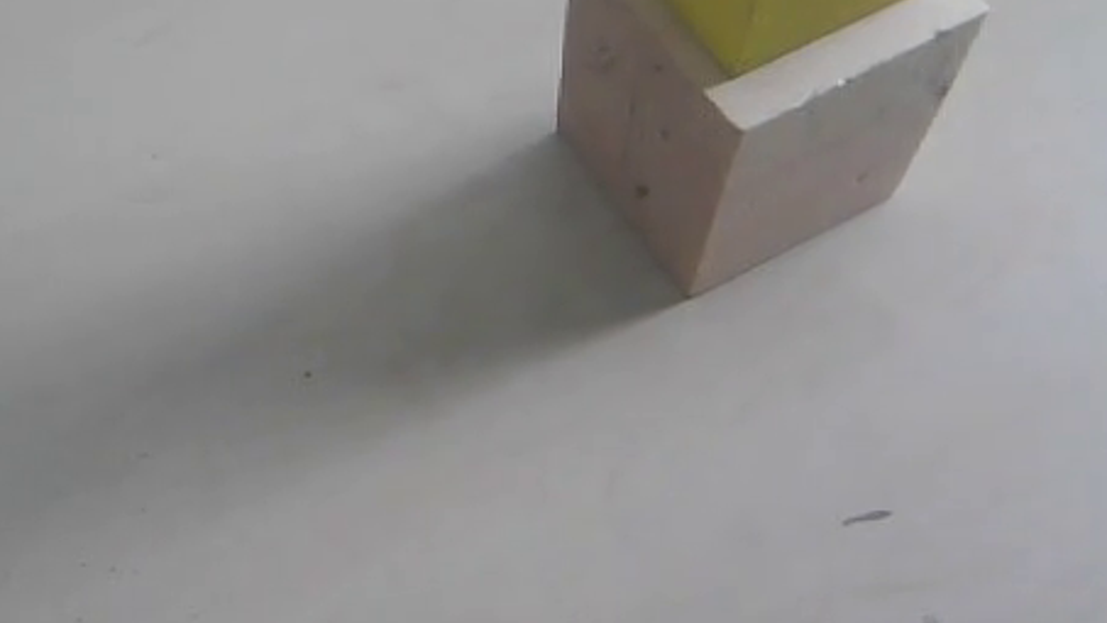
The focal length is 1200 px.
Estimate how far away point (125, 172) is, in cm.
39.4
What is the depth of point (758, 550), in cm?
33.2
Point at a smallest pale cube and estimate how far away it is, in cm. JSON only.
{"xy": [727, 169], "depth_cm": 31.4}
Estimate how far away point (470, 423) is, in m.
0.351
